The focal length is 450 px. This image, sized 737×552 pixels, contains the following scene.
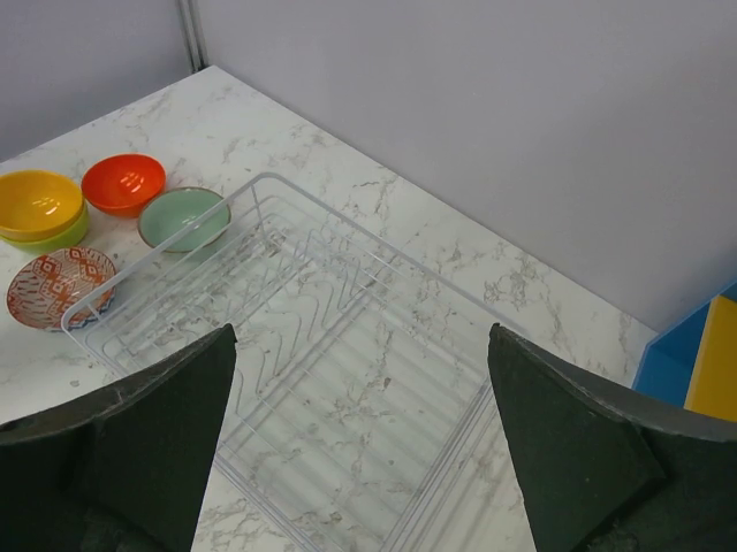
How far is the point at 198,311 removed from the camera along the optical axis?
1.951 feet

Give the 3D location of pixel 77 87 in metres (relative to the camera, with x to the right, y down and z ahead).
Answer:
(-0.520, -0.341, 0.801)

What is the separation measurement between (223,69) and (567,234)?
2.458 ft

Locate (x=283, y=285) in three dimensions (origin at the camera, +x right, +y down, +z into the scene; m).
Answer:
(-0.115, 0.012, 0.630)

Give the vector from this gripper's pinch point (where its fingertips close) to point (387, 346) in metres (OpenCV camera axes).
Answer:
(0.029, 0.071, 0.441)

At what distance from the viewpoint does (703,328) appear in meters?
0.550

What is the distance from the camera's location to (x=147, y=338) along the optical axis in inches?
22.24

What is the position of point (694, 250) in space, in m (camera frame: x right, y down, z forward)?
(0.399, -0.033, 0.540)

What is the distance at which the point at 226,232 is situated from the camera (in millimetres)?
665

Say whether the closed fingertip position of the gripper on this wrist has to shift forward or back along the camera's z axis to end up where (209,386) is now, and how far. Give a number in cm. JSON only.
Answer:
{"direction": "back", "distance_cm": 2.3}

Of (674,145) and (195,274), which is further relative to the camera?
(195,274)

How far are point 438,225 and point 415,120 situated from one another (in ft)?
0.552

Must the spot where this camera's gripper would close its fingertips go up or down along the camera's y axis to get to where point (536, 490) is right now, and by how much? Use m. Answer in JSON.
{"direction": "down", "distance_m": 0.032}

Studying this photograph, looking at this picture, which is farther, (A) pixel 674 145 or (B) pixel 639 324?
(B) pixel 639 324

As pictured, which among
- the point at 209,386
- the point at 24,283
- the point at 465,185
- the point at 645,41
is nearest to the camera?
the point at 209,386

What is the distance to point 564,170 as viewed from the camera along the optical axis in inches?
23.07

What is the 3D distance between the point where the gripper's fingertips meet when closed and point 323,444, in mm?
403

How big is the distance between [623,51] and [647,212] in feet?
0.637

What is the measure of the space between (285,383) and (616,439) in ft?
1.660

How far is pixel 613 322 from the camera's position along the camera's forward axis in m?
0.648

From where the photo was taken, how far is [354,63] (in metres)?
0.703

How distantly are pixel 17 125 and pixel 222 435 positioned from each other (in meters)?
0.667

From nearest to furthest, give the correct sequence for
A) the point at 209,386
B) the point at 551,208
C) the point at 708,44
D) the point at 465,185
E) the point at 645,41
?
the point at 209,386 → the point at 708,44 → the point at 645,41 → the point at 551,208 → the point at 465,185

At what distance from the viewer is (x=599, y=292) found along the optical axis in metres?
0.669

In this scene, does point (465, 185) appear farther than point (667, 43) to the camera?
Yes

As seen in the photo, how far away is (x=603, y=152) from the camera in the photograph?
539 millimetres

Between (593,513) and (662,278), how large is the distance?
619 mm
